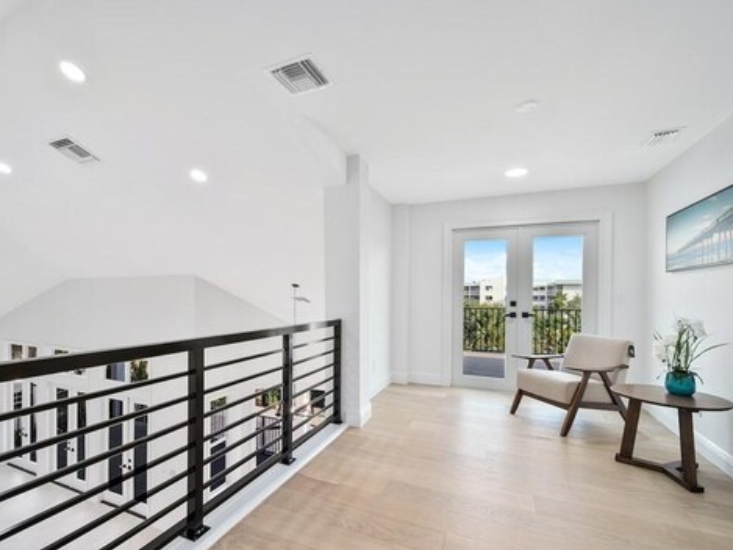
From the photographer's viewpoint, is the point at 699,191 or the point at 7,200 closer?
the point at 699,191

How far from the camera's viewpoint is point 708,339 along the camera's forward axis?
115 inches

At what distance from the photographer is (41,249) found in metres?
5.28

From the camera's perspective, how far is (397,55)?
1.98m

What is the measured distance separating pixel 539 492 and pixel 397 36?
99.2 inches

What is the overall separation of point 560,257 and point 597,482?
258cm

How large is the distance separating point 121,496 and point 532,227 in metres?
7.27

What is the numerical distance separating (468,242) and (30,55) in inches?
167

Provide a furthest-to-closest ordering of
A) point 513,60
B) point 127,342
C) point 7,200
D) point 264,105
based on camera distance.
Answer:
point 127,342 > point 7,200 > point 264,105 > point 513,60

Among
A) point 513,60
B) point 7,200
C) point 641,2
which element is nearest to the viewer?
point 641,2

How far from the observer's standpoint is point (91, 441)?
590cm

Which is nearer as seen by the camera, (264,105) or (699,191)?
(264,105)

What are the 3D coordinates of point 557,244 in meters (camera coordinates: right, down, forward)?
(2.02, -0.31, 4.45)

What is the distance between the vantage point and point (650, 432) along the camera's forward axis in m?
3.42

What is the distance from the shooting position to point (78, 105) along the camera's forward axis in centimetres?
265

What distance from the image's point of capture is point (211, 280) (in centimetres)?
533

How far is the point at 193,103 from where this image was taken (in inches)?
101

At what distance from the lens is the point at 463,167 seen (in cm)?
360

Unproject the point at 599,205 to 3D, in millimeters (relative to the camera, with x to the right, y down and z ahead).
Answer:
(2361, -695, 4315)

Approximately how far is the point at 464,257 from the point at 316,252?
1.81 metres

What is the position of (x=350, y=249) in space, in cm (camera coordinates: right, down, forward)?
(-16, -20, 316)

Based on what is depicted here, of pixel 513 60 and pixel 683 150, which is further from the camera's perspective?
pixel 683 150

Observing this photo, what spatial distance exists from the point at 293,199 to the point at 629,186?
11.1 feet
